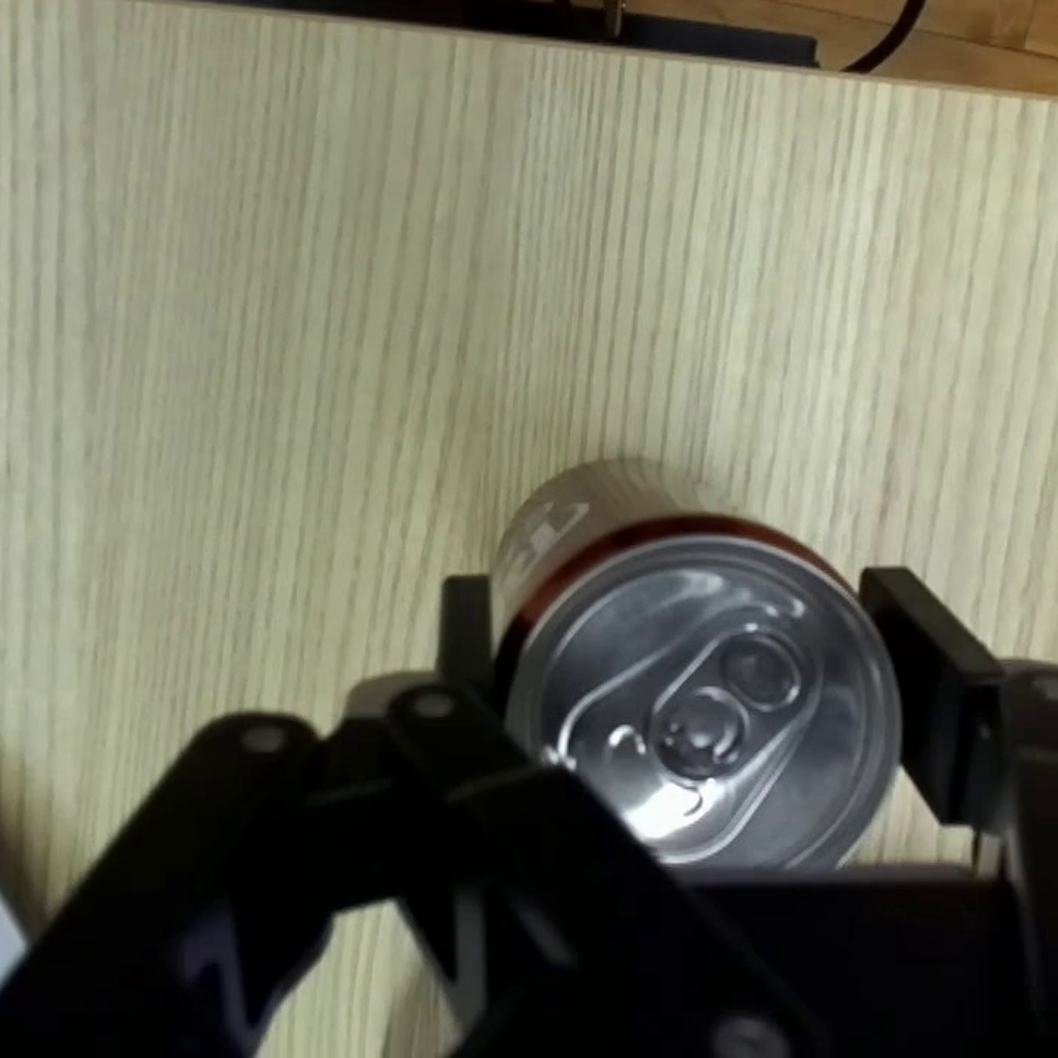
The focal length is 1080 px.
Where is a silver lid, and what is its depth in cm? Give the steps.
Pixel: (703, 688)
Endpoints: (583, 577), (869, 822)
Size in pixels = √((869 − 583)² + (822 − 577)²) = 377 px
Physical size ≈ 5.3 cm
Distance from the camera = focal length × physical size ÷ size in pixels = 1080 × 5.3 ÷ 377 = 15.2 cm
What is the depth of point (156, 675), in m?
0.259
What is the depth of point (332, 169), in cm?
24.3
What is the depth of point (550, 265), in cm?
24.5
